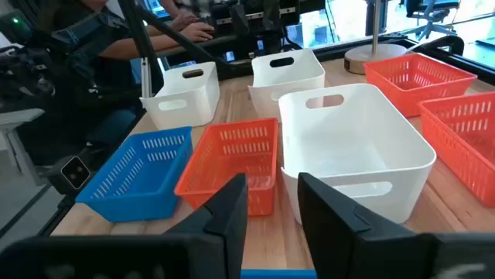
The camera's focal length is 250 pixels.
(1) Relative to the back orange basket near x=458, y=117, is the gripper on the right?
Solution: No.
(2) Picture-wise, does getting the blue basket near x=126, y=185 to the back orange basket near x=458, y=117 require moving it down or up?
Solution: Up.
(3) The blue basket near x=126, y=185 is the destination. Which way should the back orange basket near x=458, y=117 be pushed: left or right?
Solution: Left.
